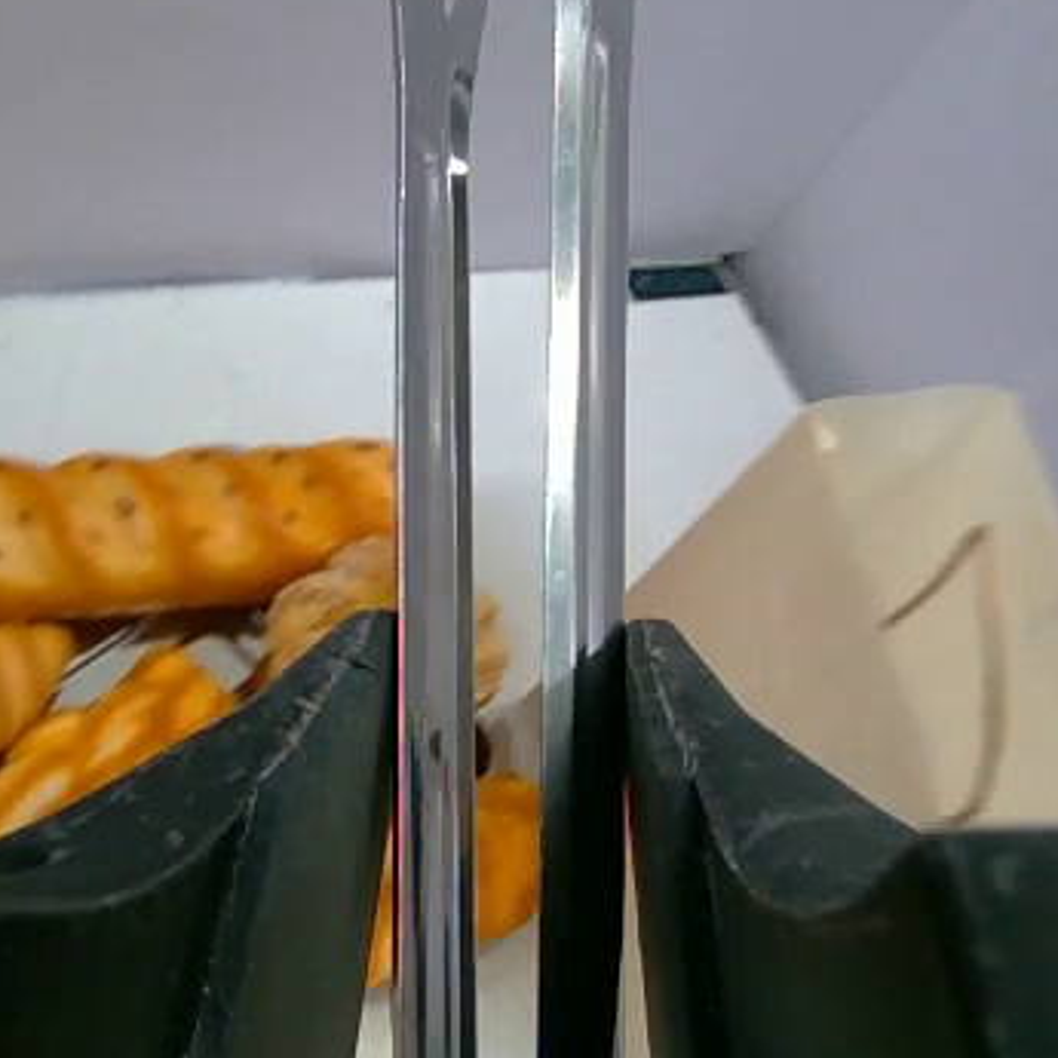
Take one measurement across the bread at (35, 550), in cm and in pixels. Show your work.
True span ≈ 7.5 cm
Edges: (32, 463), (39, 617)
Apparent span = sqrt((39 - 32)^2 + (617 - 463)^2) = 154 px
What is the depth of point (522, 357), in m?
0.849
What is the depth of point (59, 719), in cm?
56.7
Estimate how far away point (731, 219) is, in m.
0.981
